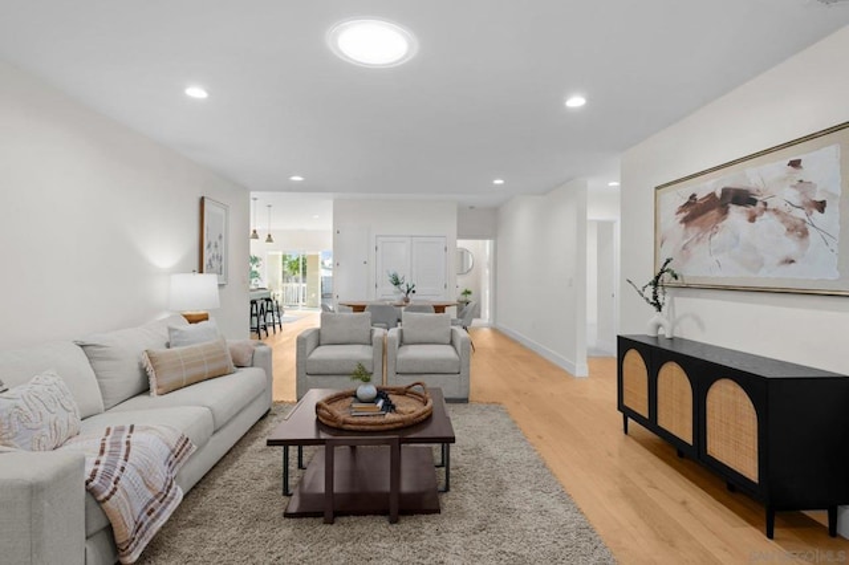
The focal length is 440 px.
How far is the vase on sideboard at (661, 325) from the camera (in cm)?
342.8
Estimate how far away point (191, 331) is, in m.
3.338
